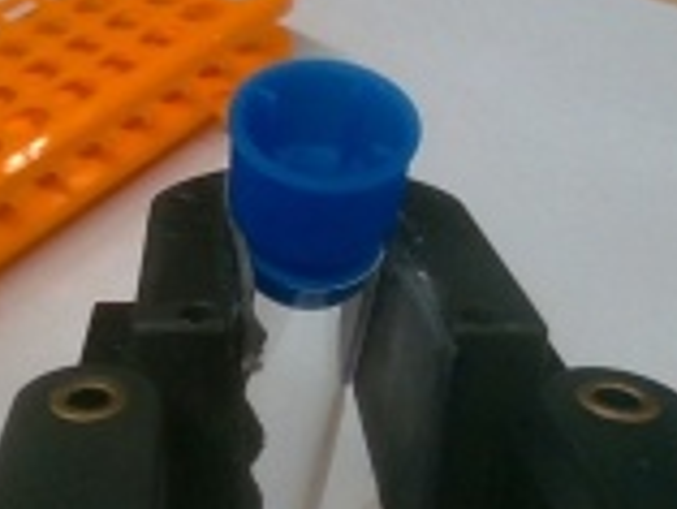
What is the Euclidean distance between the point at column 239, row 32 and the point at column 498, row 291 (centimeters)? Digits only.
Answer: 31
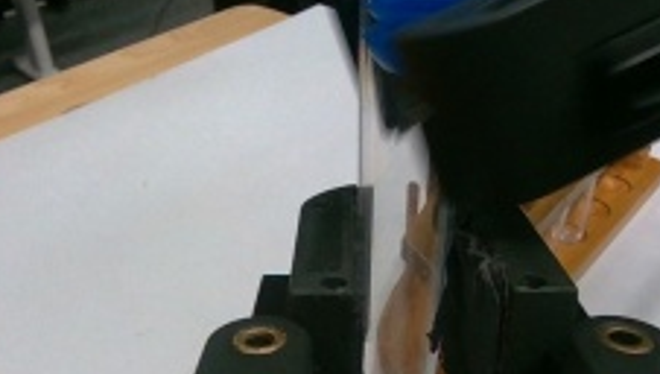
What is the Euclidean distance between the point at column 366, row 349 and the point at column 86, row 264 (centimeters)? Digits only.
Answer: 27
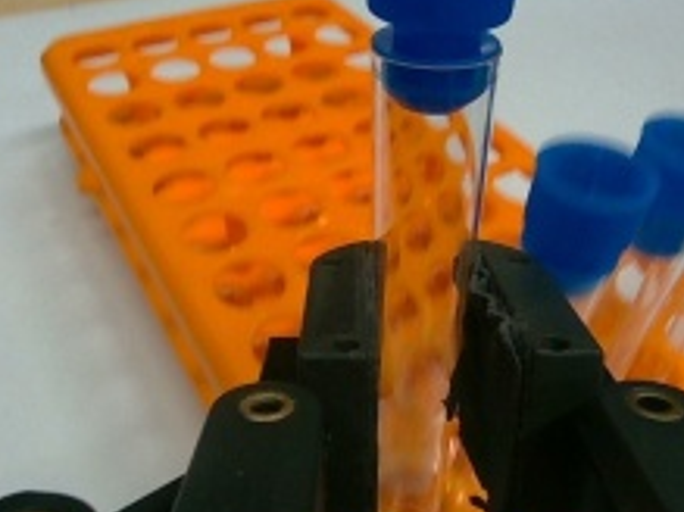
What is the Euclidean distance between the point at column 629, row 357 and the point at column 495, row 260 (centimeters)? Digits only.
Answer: 5
